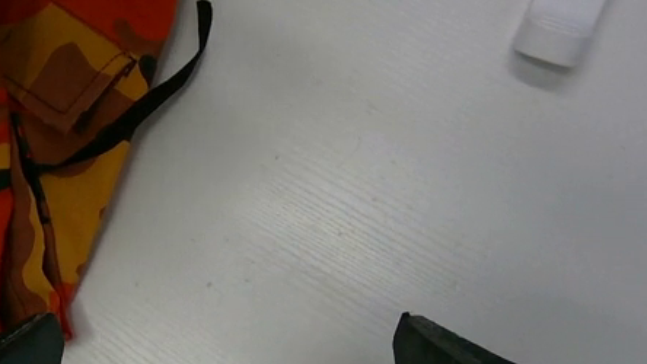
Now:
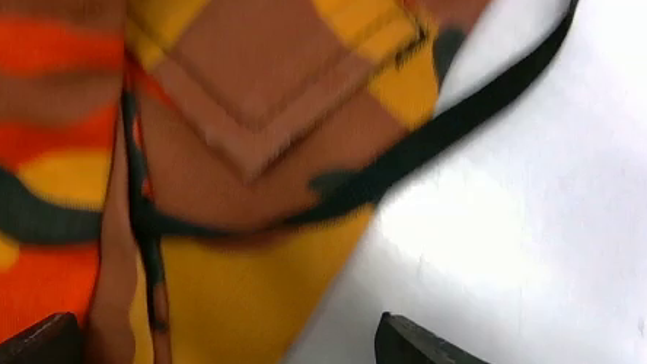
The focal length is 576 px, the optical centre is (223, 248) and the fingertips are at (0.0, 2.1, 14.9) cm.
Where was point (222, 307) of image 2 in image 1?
[71, 203]
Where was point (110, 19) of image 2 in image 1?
out of view
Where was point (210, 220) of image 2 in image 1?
[56, 162]
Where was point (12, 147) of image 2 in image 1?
out of view
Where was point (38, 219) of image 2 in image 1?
out of view
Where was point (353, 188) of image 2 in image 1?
[114, 131]
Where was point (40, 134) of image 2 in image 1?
out of view
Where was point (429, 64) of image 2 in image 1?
[139, 73]
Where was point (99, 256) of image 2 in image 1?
[12, 194]
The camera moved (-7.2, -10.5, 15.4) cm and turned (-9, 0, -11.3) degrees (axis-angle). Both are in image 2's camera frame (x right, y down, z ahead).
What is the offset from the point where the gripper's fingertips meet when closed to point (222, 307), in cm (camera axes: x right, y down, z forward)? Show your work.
Same point in image 1: (71, 203)
Lens distortion: small
Corrected for the turn = (71, 203) rotated by (9, 0, 11.3) degrees = (88, 80)
Disparity in y = 80 − 307 = -227 px
Pixels from centre = 80 − 248 = -168 px
Depth = (focal length × move down − pixels from centre × move ahead) ÷ disparity = (576 × (-10.5) − (-168) × 15.4) ÷ (-227) = (-6048 − (-2587.2)) ÷ (-227) = -3460.8 ÷ (-227) = 15.2 cm
Right of the camera = (x − centre x) × depth ÷ focal length = (222 − 223) × 15.2 ÷ 576 = 0.0 cm
Down from the camera = (y − centre y) × depth ÷ focal length = (307 − 248) × 15.2 ÷ 576 = 1.6 cm
Offset = (right, down, depth) − fingertips = (0.0, 1.6, 15.2) − (0.0, 2.1, 14.9) = (0.0, -0.5, 0.3) cm
Would the fingertips close on that exact spot? maybe
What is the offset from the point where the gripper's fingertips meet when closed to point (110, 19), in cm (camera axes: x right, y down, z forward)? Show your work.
Same point in image 1: out of view, so can't triangulate
Estimated depth ≈ 13.6 cm
Right of the camera = (x − centre x) × depth ÷ focal length = (110 − 223) × 13.6 ÷ 576 = -2.7 cm
Down from the camera = (y − centre y) × depth ÷ focal length = (19 − 248) × 13.6 ÷ 576 = -5.4 cm
Offset = (right, down, depth) − fingertips = (-2.7, -5.4, 13.6) − (0.0, 2.1, 14.9) = (-2.7, -7.5, -1.3) cm
Would the fingertips close on that exact spot? no
